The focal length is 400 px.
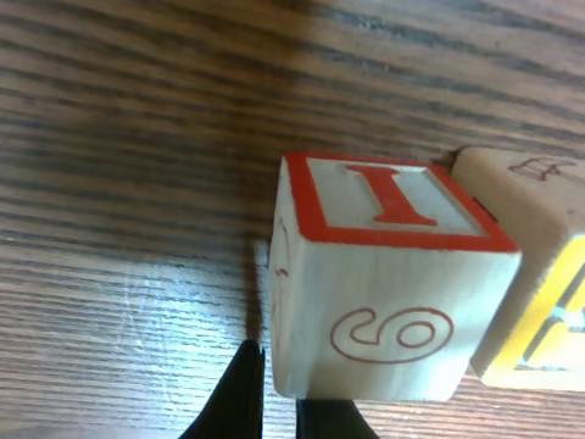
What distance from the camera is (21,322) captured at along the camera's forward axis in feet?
0.290

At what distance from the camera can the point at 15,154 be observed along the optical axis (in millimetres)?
68

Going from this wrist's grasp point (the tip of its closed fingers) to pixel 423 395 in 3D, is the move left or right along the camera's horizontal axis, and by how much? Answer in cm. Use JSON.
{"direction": "right", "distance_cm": 2.6}

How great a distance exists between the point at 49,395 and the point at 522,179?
0.121m

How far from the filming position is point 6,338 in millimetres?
91

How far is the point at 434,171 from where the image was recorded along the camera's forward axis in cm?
7.4

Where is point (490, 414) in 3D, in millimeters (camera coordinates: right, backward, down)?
(60, -123, 59)

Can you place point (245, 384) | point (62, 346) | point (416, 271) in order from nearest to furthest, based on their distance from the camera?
point (416, 271) < point (245, 384) < point (62, 346)

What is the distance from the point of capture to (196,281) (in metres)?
0.087

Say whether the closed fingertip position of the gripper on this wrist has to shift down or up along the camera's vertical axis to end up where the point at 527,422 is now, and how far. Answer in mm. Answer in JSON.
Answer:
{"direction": "down", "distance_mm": 30}

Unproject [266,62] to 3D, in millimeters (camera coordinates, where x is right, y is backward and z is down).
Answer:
(-4, -65, -26)

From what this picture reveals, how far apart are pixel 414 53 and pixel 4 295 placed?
0.317 feet

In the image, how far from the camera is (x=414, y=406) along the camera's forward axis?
11.7 centimetres

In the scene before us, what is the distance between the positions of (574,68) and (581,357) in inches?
1.89

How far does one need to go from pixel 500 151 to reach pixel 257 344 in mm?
63

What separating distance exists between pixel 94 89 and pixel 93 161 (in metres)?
0.013

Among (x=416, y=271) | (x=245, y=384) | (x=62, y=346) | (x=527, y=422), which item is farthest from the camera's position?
(x=527, y=422)

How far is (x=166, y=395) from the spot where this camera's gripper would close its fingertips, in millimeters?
34

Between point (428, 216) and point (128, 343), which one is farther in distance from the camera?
point (128, 343)

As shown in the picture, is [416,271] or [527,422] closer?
[416,271]

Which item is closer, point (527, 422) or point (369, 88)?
point (369, 88)

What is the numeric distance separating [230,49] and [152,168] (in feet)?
0.085

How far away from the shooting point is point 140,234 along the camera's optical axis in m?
0.079

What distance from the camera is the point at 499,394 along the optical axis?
11.8cm

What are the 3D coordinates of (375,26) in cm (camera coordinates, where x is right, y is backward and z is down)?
(1.3, -6.4, -3.1)

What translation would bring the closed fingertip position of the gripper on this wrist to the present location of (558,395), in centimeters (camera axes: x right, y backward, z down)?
(8.4, -2.5, 1.8)

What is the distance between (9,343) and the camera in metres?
0.091
